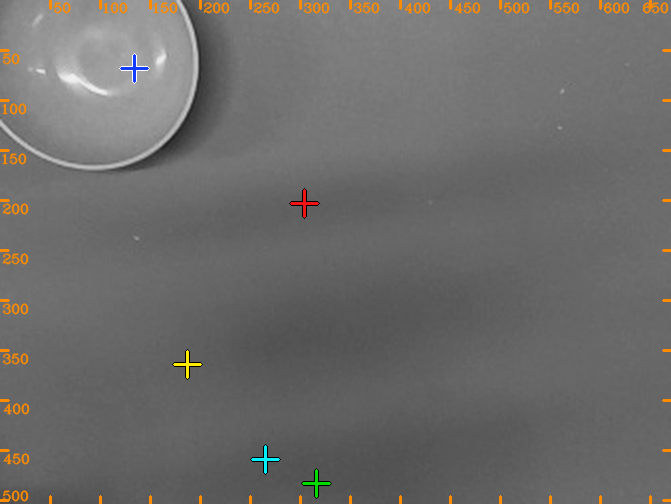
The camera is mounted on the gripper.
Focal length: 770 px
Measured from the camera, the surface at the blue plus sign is 508 mm away.
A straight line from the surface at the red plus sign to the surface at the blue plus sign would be 143 mm long.
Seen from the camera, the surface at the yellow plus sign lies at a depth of 576 mm.
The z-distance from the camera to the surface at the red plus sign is 542 mm.
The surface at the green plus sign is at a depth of 602 mm.
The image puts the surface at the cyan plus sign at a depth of 597 mm.
